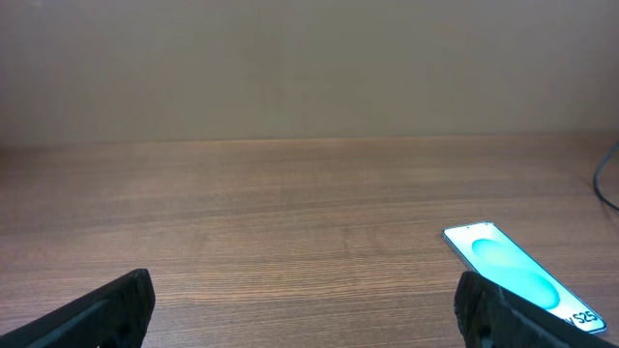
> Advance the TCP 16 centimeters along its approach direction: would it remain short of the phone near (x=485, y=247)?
yes
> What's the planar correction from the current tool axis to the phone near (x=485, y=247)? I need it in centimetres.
right by 19.3 centimeters and down by 15.1 centimeters
